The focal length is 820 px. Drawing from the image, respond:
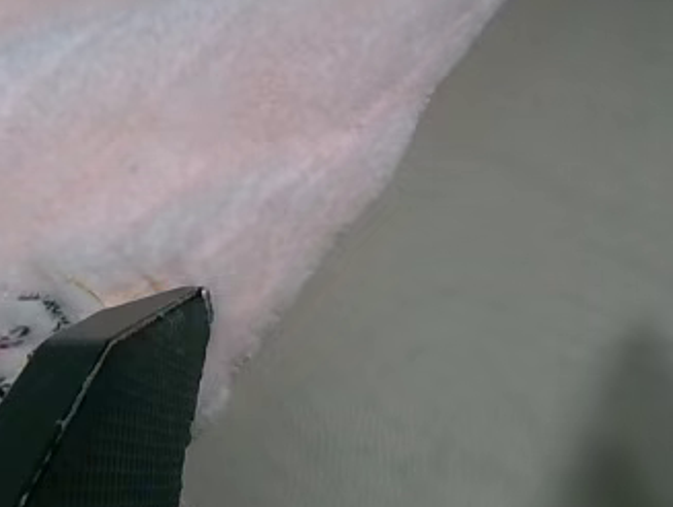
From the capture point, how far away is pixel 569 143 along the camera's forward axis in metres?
0.15

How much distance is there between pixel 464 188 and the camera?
138 mm

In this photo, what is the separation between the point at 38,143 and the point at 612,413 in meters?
0.09

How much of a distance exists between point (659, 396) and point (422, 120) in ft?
0.21

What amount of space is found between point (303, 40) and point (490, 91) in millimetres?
38

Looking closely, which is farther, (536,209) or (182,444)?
(536,209)

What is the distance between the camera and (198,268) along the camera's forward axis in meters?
0.12

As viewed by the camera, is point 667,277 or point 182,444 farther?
point 667,277

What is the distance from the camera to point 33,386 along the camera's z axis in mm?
74

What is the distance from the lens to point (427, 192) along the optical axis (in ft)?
0.45

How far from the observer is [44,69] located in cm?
12.6

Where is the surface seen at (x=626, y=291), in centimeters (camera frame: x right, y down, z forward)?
(4.6, 0.6, 12.5)

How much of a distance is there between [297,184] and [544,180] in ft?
0.14

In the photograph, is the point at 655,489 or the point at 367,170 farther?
the point at 367,170

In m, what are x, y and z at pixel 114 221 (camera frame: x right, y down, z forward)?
(-0.031, -0.005, 0.118)

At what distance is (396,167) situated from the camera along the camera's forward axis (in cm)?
14.1

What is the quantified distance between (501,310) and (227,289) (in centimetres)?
4.1

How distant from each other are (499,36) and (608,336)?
73mm

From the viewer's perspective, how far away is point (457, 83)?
0.15m

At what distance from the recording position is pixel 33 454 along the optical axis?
6.6 cm

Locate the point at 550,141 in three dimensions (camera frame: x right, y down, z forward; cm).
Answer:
(3.9, -2.1, 14.6)
